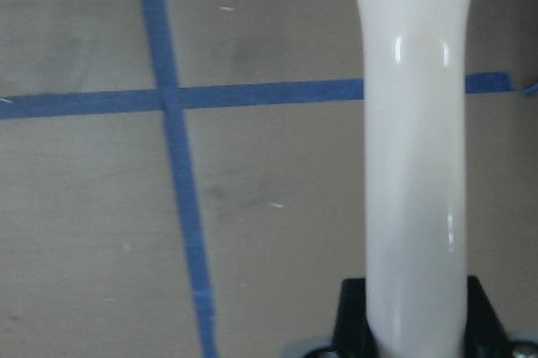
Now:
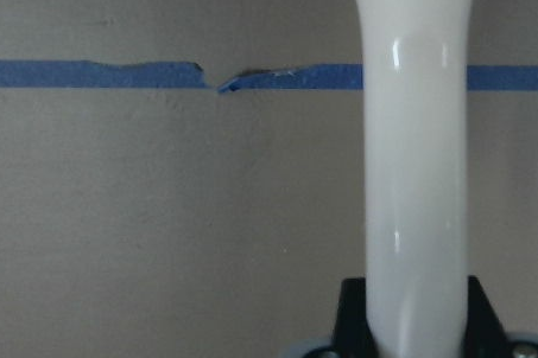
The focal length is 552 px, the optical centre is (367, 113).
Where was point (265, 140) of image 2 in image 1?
out of view
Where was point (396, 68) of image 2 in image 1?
moved
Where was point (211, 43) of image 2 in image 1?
[525, 55]
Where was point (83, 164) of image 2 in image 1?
hidden
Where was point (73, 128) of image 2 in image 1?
hidden
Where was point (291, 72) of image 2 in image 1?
out of view
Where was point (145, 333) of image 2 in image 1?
hidden
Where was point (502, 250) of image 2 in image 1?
out of view
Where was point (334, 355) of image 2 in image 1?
on the gripper
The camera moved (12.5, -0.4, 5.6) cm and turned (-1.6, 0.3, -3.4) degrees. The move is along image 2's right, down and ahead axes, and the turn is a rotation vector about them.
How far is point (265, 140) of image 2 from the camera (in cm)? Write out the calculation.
Same point in image 1: out of view, so can't triangulate
Depth by eye ~ 20.7 cm
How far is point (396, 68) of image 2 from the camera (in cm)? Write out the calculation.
Same point in image 1: it moved, so can't triangulate
Depth by eye ~ 12.9 cm
